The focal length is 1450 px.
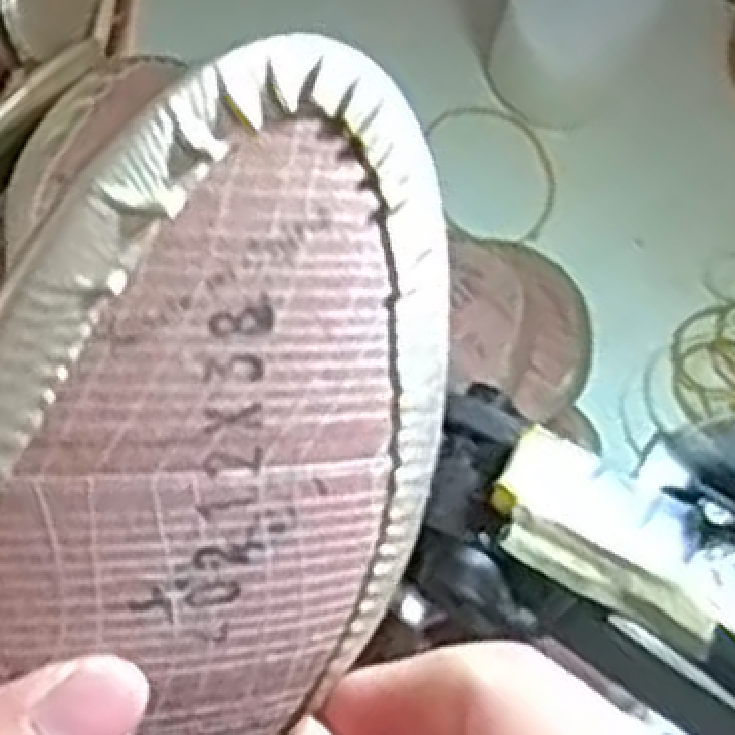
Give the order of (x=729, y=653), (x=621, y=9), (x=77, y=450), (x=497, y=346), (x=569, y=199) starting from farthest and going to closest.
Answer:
(x=569, y=199) > (x=621, y=9) > (x=497, y=346) > (x=729, y=653) > (x=77, y=450)

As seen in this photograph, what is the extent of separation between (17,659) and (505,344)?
30.7cm

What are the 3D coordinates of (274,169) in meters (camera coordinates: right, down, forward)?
(-0.013, -0.027, 0.197)

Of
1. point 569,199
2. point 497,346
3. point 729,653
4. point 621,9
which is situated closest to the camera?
point 729,653

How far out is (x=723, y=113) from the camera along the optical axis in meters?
0.615

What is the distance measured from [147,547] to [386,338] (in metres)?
0.046

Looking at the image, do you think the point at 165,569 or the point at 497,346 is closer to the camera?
the point at 165,569

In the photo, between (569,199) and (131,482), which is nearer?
(131,482)

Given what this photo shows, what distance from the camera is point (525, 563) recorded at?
0.351m

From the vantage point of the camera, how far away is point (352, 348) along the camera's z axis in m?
0.211

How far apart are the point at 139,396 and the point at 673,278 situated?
16.38 inches

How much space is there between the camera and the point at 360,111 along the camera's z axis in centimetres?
20.1

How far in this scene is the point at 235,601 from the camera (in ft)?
0.712

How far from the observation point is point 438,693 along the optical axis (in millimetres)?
223

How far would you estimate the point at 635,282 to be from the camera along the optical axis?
579 mm

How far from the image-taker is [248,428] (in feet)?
0.677

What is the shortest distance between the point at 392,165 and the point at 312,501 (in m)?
0.051

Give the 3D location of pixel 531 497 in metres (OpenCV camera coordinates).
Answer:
(0.038, 0.030, 0.347)

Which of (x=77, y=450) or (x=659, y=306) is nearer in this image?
(x=77, y=450)

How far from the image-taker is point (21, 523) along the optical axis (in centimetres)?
19.6

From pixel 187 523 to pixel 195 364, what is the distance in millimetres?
24

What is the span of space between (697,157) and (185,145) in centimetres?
45.0

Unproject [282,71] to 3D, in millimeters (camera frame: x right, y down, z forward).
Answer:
(-11, -40, 193)
